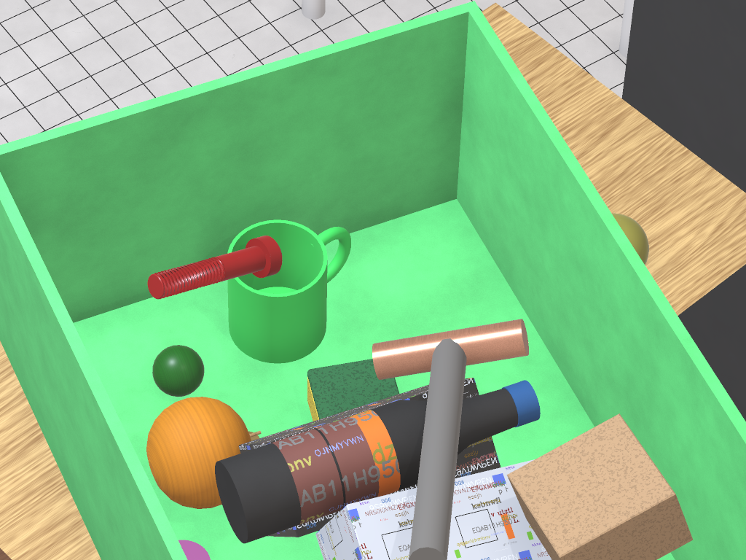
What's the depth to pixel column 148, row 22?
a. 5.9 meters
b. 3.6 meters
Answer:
b. 3.6 meters
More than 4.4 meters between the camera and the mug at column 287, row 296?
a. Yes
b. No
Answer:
b. No
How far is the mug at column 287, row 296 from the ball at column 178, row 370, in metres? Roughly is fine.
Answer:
0.1 meters
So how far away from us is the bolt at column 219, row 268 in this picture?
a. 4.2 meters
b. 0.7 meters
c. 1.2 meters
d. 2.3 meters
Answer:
d. 2.3 meters
